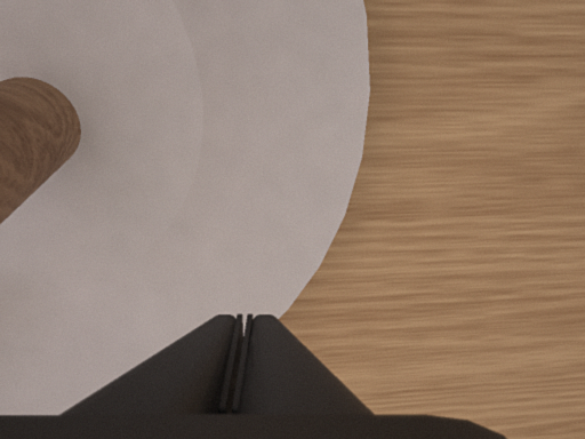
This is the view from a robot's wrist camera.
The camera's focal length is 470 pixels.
<question>How far would I have to move to get from the spot at pixel (x=143, y=159) to the spot at pixel (x=70, y=29) in a straight line, in millimeters?</question>
<answer>45mm</answer>
<question>How far would I have to move to get from the spot at pixel (x=30, y=8) to the spot at pixel (x=440, y=247) in a straight line, in millimeters?</question>
<answer>170mm</answer>
<question>How far would I have to move to get from the spot at pixel (x=345, y=255) to the spot at pixel (x=176, y=213) in a straight line, in millimeters?</question>
<answer>70mm</answer>
<question>Tell me which of the spot at pixel (x=70, y=29) and the spot at pixel (x=440, y=247) sits nearer to the lens.</question>
<answer>the spot at pixel (x=70, y=29)</answer>
<question>Distance of the spot at pixel (x=30, y=8) from the lens, in millimeters?</question>
<answer>140mm</answer>
<question>Is the spot at pixel (x=352, y=79) nearer to the camera than the spot at pixel (x=345, y=255), or the other way round?</question>
<answer>the spot at pixel (x=352, y=79)</answer>
